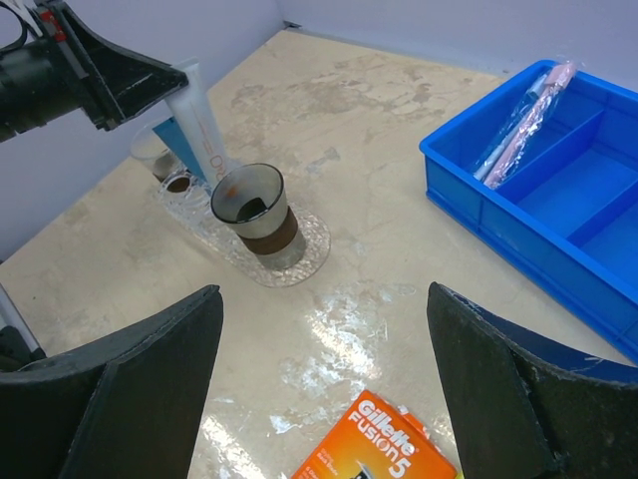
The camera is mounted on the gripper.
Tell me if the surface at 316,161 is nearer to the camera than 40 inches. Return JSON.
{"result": true}
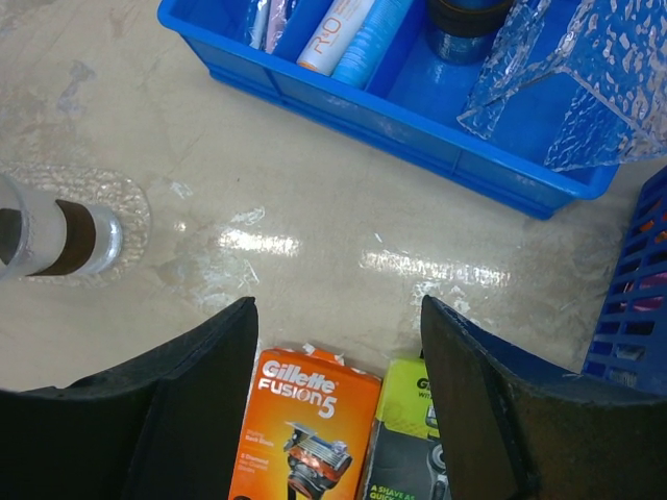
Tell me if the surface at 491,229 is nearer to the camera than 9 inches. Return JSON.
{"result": false}
